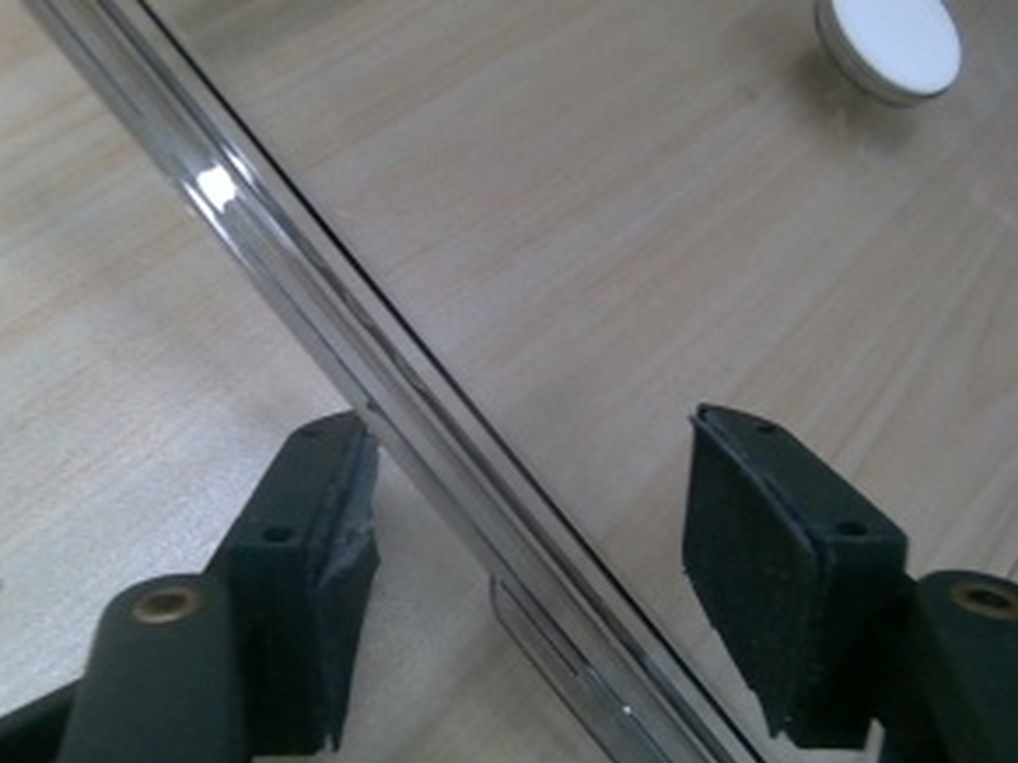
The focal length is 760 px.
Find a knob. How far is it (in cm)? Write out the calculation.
Position in the image: (890, 40)
Edges: (827, 52), (960, 52)
Span in pixels = 960 - 827 = 133 px
Physical span ≈ 3.2 cm
Distance from the camera = focal length * physical span / span in pixels = 760 * 3.2 / 133 = 18.3 cm
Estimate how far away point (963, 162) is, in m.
0.185
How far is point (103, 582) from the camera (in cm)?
10.8
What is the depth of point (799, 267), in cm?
16.0
